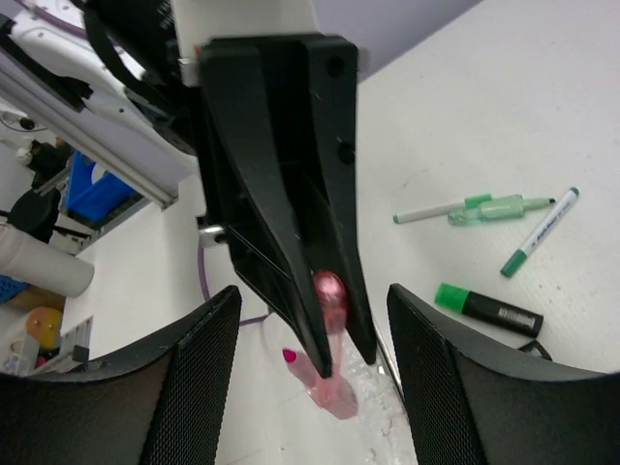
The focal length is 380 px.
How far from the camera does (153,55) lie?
7.44 inches

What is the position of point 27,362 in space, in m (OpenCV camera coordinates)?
(-1.468, 0.629, 1.905)

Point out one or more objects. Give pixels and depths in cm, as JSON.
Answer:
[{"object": "pink highlighter", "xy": [326, 387], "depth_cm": 17.6}]

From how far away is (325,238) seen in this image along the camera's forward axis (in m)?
0.15

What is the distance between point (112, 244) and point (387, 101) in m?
0.64

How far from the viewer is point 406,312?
0.12 meters

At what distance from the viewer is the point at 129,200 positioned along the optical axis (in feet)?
3.33

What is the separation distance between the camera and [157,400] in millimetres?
73

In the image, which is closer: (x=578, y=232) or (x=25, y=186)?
(x=578, y=232)

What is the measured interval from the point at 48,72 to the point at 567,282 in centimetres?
57.4

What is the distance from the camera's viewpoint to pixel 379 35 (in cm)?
68.7

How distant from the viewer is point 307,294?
0.14 metres

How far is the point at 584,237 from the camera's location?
0.39 m

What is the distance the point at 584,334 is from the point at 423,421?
0.33 meters

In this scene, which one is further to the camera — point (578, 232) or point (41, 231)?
point (41, 231)

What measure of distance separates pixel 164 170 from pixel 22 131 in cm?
80.9

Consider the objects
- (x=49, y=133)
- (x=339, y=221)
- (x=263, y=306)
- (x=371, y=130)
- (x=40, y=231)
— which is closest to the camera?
(x=339, y=221)

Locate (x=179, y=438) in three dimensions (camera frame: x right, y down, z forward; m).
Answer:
(-0.031, 0.045, 0.084)
